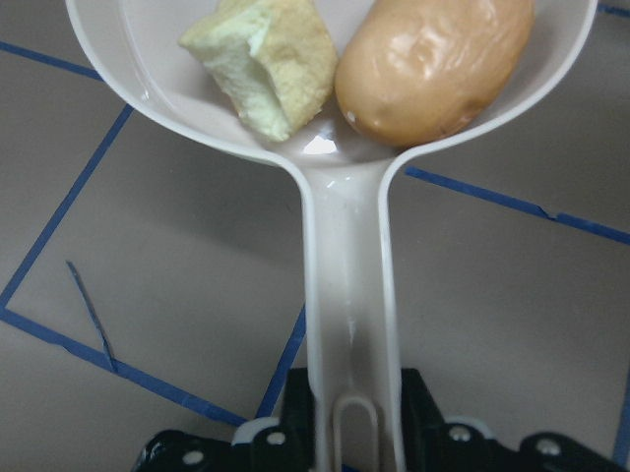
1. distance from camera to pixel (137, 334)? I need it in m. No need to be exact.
approx. 0.36m
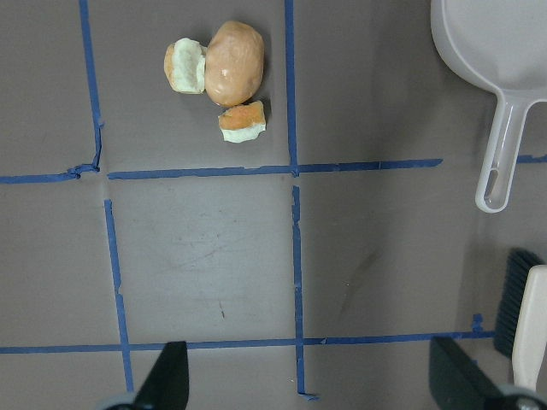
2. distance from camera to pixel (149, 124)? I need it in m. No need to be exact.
approx. 0.49m
